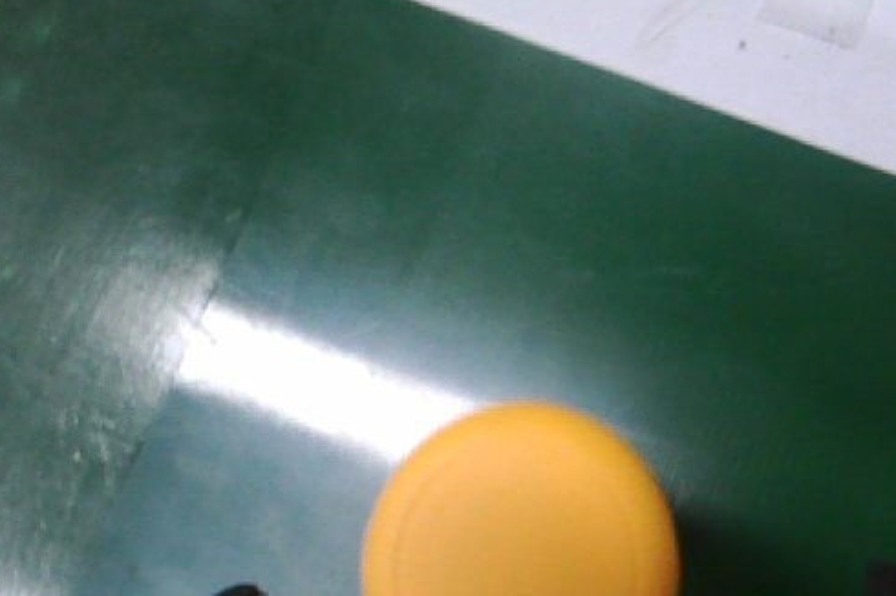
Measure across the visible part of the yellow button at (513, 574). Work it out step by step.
True size ≈ 4.2 cm
Edges: (364, 574), (677, 574)
Size in the image = 677 - 364 = 313 px
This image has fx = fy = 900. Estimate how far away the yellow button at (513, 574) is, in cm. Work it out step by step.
Depth = focal length * true size / size in the image = 900 * 4.2 / 313 = 12.1 cm
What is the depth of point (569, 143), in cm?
19.2
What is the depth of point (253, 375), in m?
0.19
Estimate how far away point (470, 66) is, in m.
0.20
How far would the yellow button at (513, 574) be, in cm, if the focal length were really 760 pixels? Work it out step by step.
Depth = focal length * true size / size in the image = 760 * 4.2 / 313 = 10.2 cm
